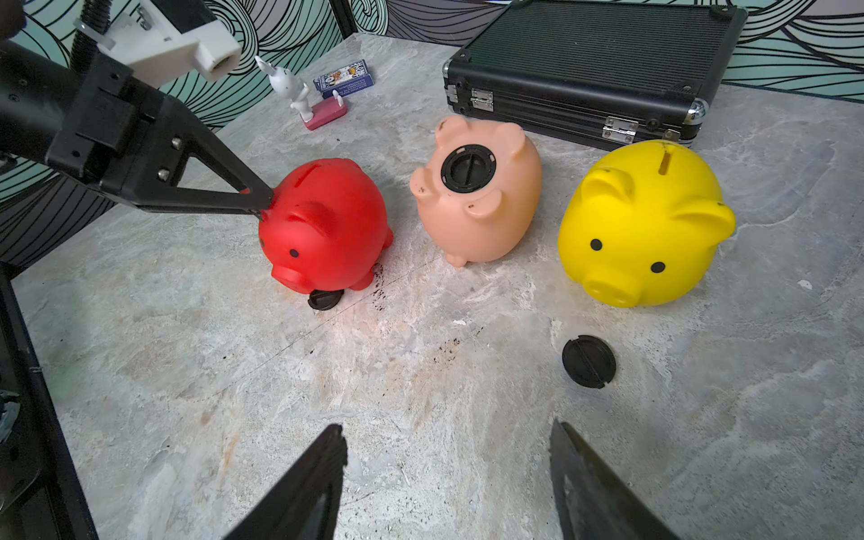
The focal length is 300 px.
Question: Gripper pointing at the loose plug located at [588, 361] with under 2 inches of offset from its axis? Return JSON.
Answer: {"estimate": false}

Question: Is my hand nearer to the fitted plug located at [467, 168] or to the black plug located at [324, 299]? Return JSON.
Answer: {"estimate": "fitted plug"}

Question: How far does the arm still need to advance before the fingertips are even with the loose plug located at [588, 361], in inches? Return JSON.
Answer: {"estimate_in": 4.7}

